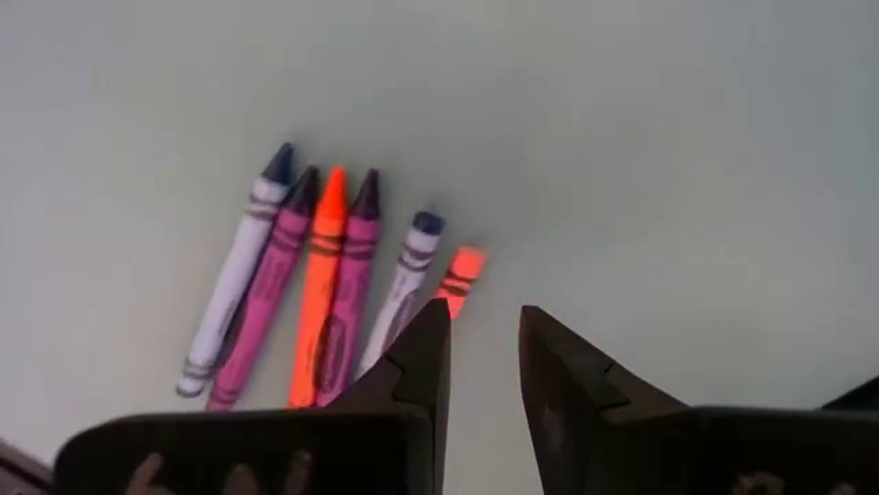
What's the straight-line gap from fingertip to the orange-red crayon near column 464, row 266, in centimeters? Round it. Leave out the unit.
2
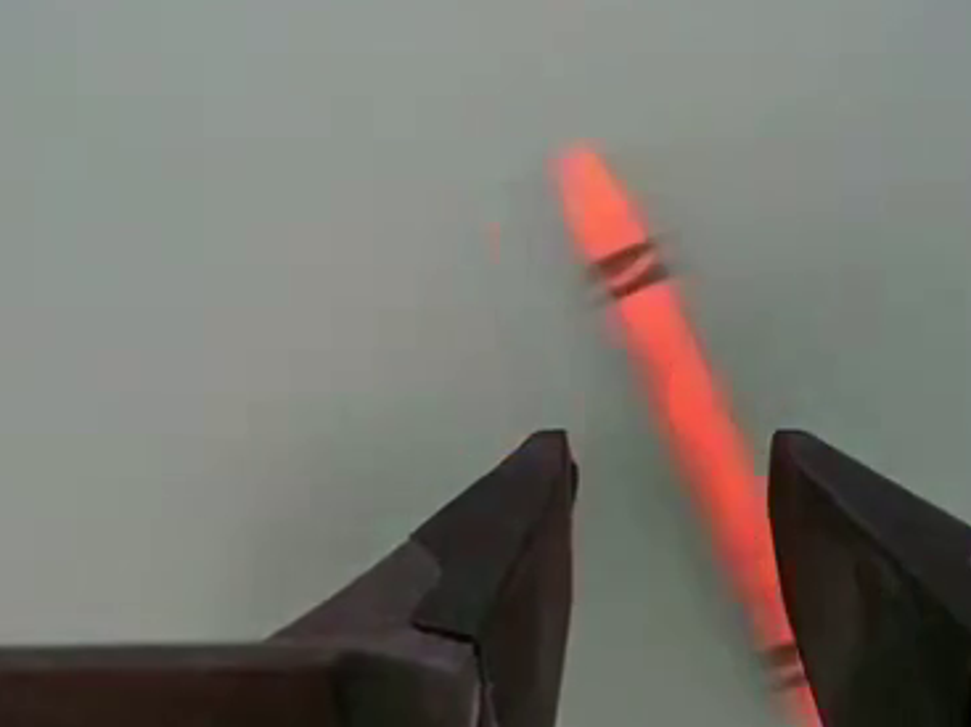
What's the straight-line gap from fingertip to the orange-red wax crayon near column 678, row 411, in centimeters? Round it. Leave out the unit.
4
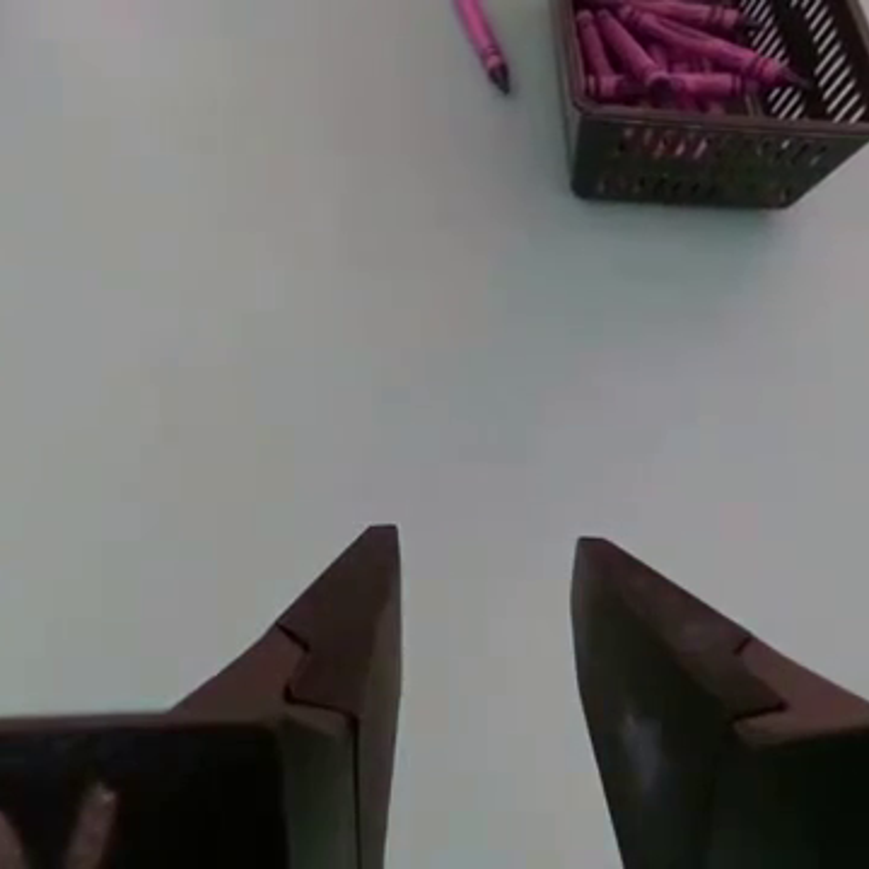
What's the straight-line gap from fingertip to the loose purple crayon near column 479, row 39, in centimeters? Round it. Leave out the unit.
29
